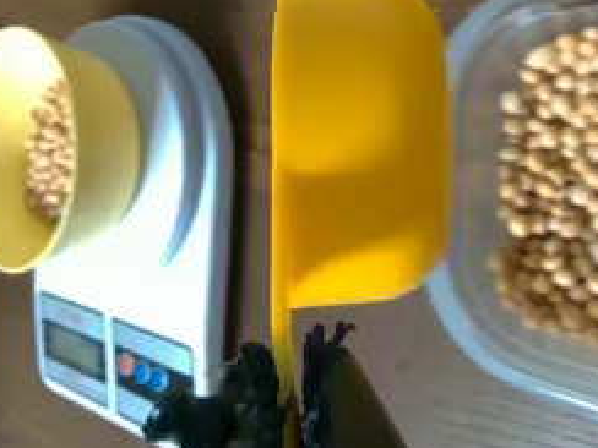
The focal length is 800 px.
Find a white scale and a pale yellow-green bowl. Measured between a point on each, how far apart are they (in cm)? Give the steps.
White scale: at (133, 287), depth ≈ 41.2 cm
Pale yellow-green bowl: at (18, 62), depth ≈ 41.1 cm
Offset across the image ≈ 13.1 cm
Depth offset = 41.2 - 41.1 = 0.1 cm
Straight-line distance = √(offset across the image² + depth offset²) = √(13.1² + 0.1²) = 13.1 cm
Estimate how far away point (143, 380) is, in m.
0.414
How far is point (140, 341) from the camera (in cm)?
41.2
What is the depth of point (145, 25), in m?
0.409
